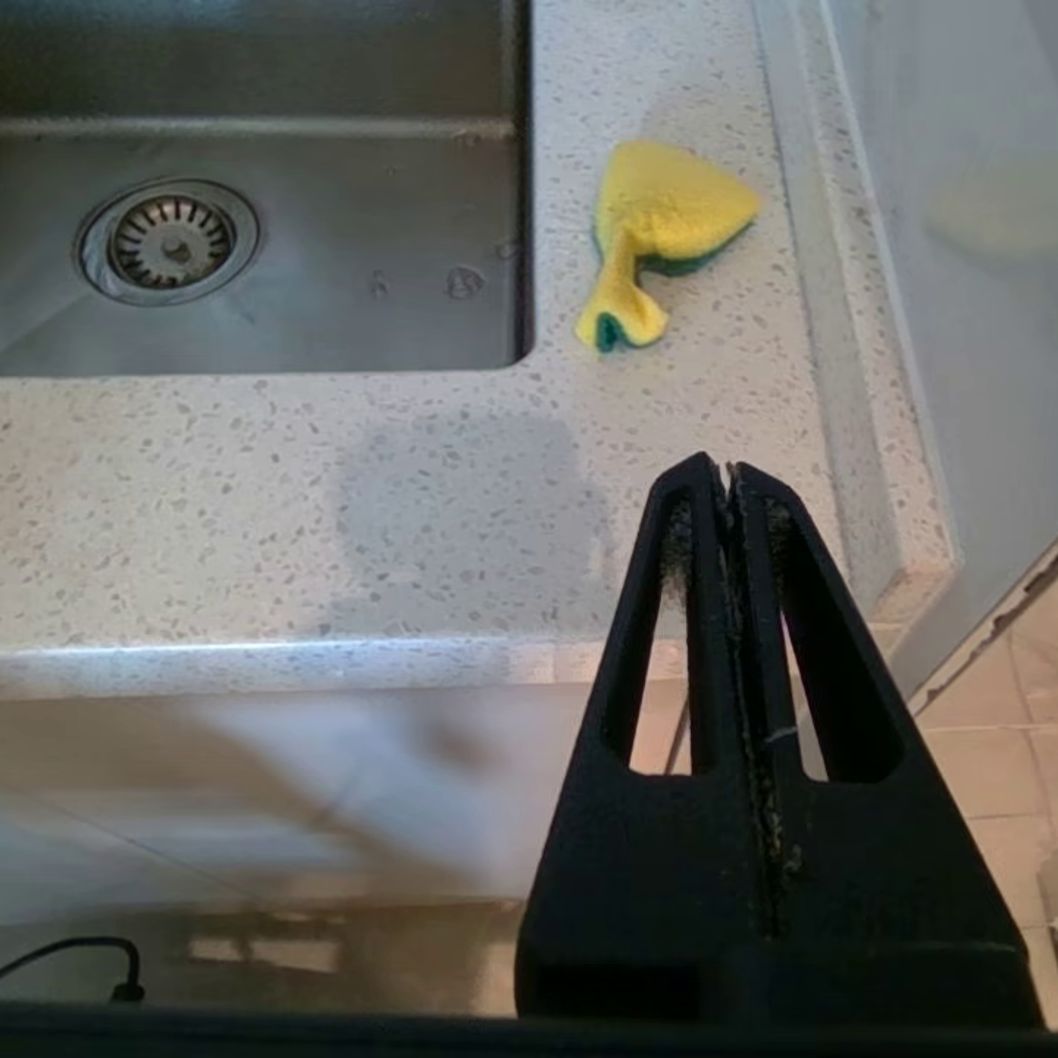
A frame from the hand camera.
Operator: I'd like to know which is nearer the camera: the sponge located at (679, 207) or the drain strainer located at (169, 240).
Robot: The sponge
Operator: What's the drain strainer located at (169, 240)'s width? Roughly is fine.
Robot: About 12cm
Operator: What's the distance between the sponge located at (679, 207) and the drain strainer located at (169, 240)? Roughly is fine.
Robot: About 44cm
